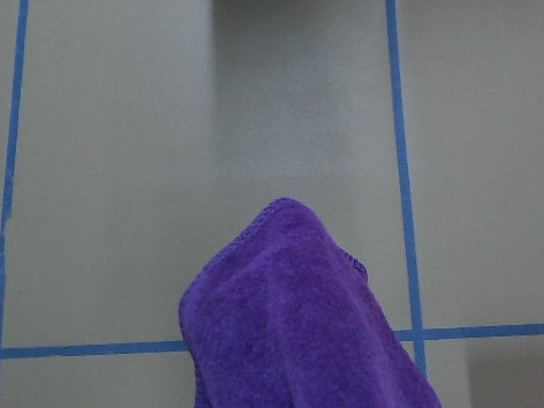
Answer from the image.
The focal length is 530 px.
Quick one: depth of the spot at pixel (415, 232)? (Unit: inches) It's 20.3 inches away.
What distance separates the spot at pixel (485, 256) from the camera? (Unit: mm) I'd estimate 506 millimetres.
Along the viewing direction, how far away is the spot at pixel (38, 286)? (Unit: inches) That's 20.7 inches.
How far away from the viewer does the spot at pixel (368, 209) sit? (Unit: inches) Estimated at 20.6 inches.
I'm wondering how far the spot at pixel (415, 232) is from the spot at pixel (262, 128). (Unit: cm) Straight line: 18.5 centimetres.
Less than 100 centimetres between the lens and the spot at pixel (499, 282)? Yes
